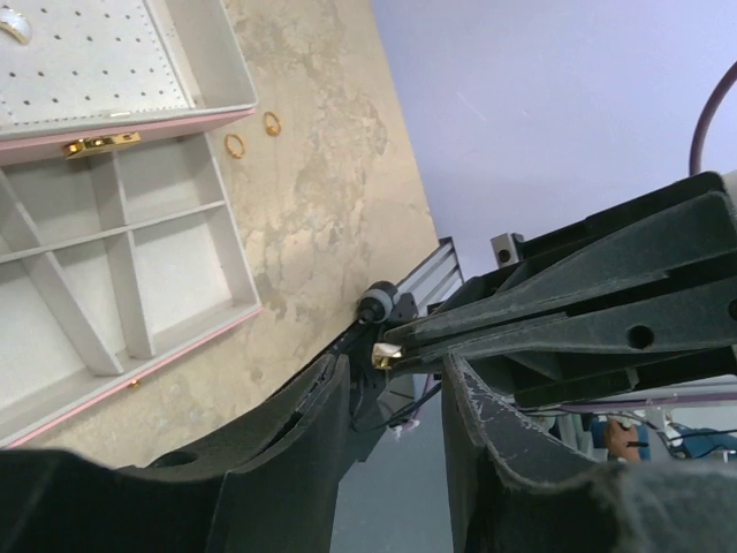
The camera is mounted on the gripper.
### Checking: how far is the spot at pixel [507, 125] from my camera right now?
approximately 27.7 inches

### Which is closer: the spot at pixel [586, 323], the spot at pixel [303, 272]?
the spot at pixel [586, 323]

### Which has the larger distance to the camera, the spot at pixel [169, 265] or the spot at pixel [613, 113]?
the spot at pixel [613, 113]

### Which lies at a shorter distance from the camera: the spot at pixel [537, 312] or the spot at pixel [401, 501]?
the spot at pixel [537, 312]

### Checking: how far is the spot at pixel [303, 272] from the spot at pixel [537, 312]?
approximately 13.9 inches

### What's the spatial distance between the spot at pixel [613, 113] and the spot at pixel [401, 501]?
approximately 22.3 inches

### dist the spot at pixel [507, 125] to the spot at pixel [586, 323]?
approximately 24.1 inches

